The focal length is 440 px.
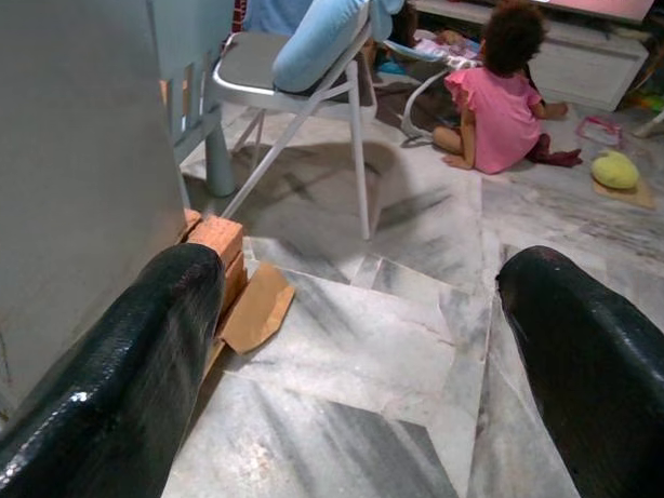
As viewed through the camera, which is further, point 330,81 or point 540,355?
point 330,81

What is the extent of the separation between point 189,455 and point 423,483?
1.422 feet

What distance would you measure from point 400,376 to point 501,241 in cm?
58.9

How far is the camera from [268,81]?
98.5 centimetres

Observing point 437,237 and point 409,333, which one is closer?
point 409,333

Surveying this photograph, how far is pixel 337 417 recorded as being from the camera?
0.877 m

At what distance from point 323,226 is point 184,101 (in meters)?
0.499

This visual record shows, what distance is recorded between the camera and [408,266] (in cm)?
119.4

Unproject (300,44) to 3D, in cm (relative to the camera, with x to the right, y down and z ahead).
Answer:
(-6.4, -41.2, 87.7)

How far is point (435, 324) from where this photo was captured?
1.065 meters

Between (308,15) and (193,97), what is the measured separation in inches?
12.33

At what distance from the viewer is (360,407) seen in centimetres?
89.5

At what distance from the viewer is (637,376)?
0.207 ft

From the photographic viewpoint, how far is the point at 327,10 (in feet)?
2.739

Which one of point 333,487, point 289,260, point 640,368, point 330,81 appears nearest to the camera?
point 640,368

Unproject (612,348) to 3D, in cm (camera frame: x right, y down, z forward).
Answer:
(4.3, 1.5, 6.8)

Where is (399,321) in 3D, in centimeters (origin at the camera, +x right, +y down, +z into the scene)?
(16.3, 17.5, 106.0)

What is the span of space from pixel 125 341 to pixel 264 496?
82.0cm

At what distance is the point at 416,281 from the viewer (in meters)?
1.160

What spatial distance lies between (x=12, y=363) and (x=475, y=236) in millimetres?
1159

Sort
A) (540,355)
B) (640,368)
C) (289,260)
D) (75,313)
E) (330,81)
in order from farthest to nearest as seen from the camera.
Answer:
1. (289,260)
2. (330,81)
3. (75,313)
4. (540,355)
5. (640,368)

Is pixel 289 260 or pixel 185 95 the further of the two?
pixel 289 260

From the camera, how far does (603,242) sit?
1371 mm
